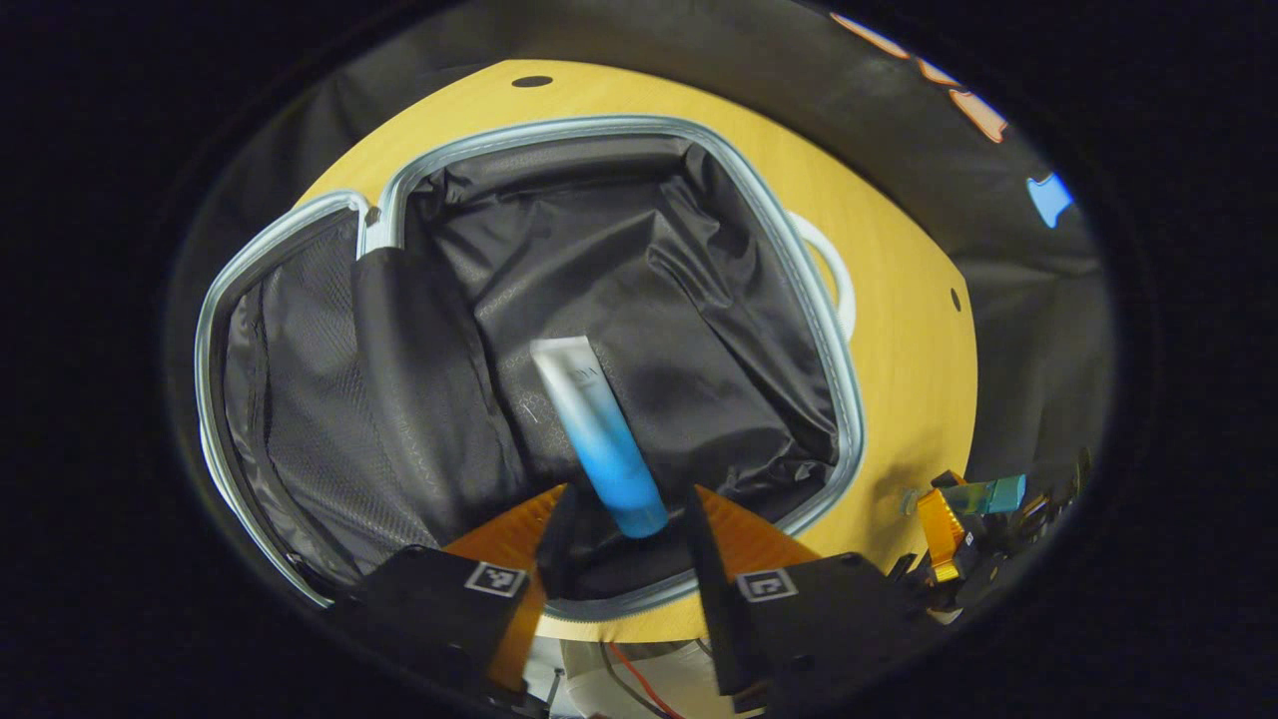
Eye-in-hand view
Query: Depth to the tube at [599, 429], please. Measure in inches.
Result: That's 6.4 inches.
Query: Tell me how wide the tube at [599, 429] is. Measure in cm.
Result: It measures about 3.2 centimeters.
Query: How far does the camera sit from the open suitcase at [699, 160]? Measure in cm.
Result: Its depth is about 19.1 centimeters.
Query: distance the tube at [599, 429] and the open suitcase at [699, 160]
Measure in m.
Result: 0.224 meters or so.
